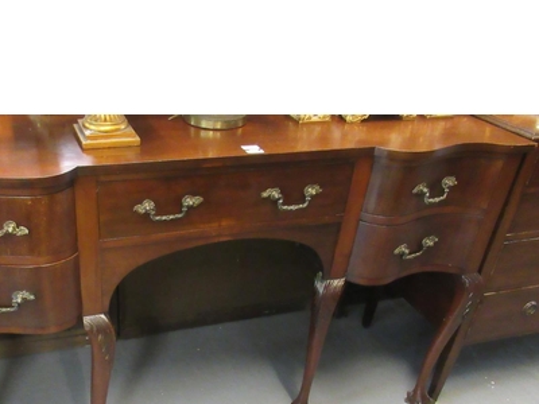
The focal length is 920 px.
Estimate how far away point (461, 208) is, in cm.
210.7
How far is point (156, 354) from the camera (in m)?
2.609
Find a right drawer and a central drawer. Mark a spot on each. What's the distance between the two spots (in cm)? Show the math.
Right drawer: at (431, 183), depth ≈ 202.2 cm
Central drawer: at (225, 199), depth ≈ 190.0 cm
Offset across the image ≈ 45.7 cm
Depth offset = 202.2 - 190.0 = 12.2 cm
Straight-line distance = sqrt(offset across the image^2 + depth offset^2) = sqrt(45.7^2 + 12.2^2) = 47.3 cm
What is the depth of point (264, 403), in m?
2.467
